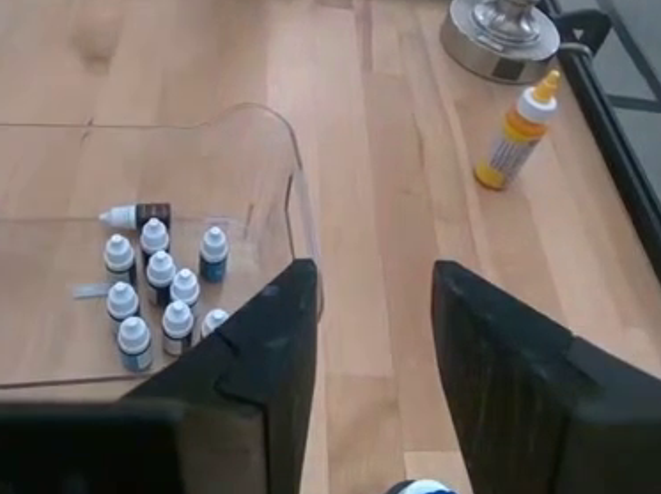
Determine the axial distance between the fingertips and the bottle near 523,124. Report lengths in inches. roughly 14 in
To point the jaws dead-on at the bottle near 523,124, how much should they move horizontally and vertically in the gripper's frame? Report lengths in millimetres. 148 mm right, 44 mm down
